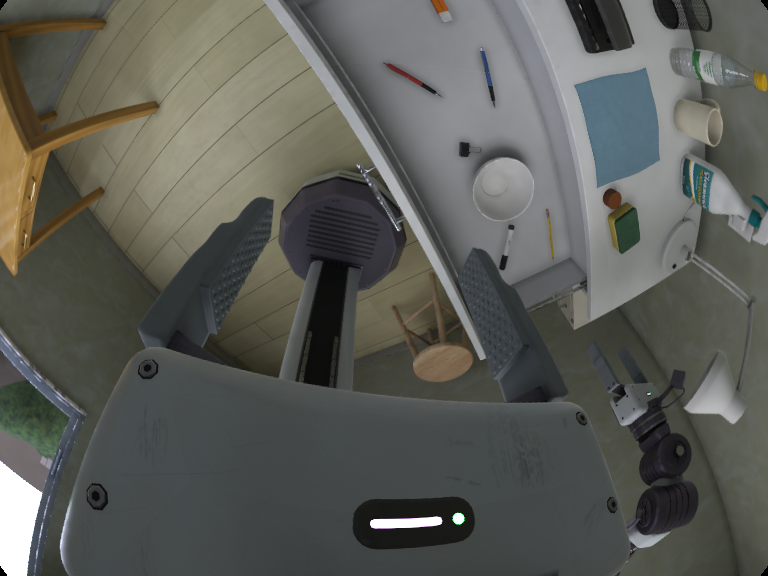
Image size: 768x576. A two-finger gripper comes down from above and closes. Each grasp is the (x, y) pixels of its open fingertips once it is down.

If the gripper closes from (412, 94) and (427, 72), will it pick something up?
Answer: Yes

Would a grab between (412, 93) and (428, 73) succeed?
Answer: Yes

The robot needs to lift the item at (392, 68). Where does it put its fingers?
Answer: [[406, 90], [419, 68]]

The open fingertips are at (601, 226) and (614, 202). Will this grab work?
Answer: No

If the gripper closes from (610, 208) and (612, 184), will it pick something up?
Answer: Yes

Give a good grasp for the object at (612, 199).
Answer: [[603, 209], [616, 184]]

